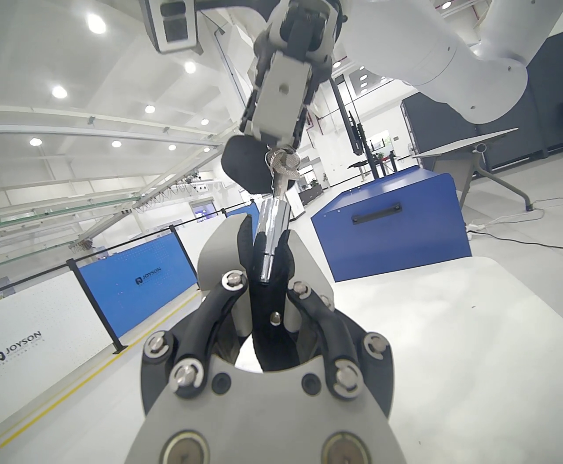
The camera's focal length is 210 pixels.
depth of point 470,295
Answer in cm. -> around 39 centimeters
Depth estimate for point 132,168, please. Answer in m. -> around 5.50 meters
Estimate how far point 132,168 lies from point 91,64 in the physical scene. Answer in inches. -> around 123 inches
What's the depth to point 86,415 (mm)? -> around 1453 millimeters
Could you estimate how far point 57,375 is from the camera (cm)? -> around 219 centimeters
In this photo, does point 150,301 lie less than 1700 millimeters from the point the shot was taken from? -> no
